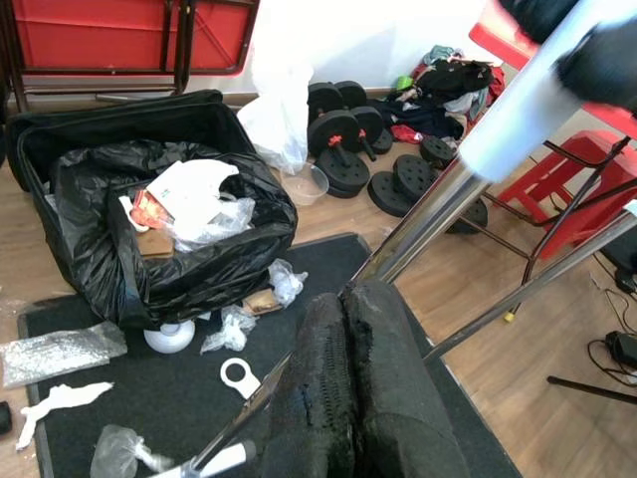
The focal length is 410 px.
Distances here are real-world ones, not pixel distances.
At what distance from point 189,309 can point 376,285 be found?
0.76 metres

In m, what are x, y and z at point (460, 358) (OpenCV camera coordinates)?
(0.378, 0.339, 1.122)

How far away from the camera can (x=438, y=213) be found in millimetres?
164

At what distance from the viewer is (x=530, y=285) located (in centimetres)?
53.2

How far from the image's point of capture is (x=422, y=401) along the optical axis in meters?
0.06

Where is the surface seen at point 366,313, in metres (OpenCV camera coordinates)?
(0.008, 0.015, 0.078)

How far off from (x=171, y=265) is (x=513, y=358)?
3.337 feet

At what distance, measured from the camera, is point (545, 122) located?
0.441 feet

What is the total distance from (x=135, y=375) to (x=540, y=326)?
4.030 feet

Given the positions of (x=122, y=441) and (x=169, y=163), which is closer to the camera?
(x=122, y=441)

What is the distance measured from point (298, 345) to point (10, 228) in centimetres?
100.1

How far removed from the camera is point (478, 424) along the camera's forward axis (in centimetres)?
100.0

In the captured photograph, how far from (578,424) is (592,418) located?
7.2cm

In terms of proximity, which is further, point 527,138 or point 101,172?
point 101,172

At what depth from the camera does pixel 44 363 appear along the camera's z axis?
69.6cm

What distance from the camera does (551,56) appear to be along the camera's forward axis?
0.12 meters

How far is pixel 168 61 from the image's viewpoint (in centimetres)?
100.9

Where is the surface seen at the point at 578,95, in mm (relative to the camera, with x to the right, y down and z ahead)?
(78, -44, 123)

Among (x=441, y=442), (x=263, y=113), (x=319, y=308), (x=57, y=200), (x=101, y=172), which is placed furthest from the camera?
(x=263, y=113)

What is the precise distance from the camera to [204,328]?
33.37 inches

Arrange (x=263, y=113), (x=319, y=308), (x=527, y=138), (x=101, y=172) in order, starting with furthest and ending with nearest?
(x=263, y=113)
(x=101, y=172)
(x=527, y=138)
(x=319, y=308)

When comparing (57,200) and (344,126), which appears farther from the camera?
(344,126)
